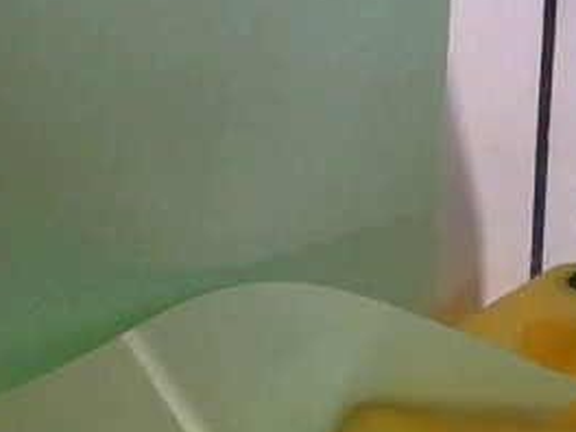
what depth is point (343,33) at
11.1 cm.
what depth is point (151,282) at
9.9 cm.
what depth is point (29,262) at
8.8 cm.
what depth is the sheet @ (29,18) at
8.2 cm.
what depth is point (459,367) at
11.8 cm.
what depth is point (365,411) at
12.1 cm.
